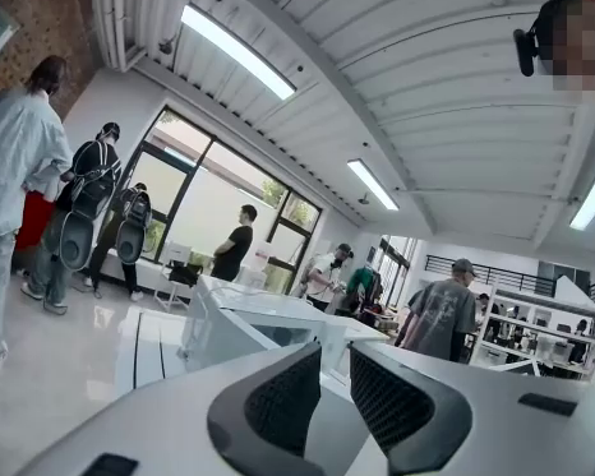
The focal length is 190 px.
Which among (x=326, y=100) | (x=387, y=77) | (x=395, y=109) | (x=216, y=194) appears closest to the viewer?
(x=387, y=77)

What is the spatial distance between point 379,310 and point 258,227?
365.1cm

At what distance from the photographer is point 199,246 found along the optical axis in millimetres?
3233

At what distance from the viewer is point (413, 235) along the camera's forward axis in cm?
369.3

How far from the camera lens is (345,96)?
60.05 inches

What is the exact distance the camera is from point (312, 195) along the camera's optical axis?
162.70 inches

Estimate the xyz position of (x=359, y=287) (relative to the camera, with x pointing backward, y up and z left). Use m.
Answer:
(-4.604, -1.272, -1.544)

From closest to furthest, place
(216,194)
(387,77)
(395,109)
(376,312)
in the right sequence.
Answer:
1. (387,77)
2. (395,109)
3. (216,194)
4. (376,312)

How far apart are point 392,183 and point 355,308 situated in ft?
10.80

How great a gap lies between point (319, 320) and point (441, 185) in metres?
2.76

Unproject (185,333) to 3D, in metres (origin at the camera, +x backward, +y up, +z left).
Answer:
(-0.549, -0.293, 0.362)

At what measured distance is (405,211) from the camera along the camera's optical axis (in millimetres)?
3472

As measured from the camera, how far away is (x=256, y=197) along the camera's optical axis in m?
3.69

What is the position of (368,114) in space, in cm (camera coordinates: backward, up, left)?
(-173.6, 131.2, -68.7)

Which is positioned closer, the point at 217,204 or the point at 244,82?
the point at 244,82

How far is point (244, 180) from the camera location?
11.582 ft

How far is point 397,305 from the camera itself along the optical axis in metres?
4.91

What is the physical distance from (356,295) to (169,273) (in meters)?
4.02

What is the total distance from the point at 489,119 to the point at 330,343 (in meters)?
2.15

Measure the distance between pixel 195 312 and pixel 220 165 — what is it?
3.25 m

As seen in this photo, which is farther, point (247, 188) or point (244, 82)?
point (247, 188)

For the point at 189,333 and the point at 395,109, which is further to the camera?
the point at 395,109

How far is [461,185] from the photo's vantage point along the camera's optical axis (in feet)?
6.57
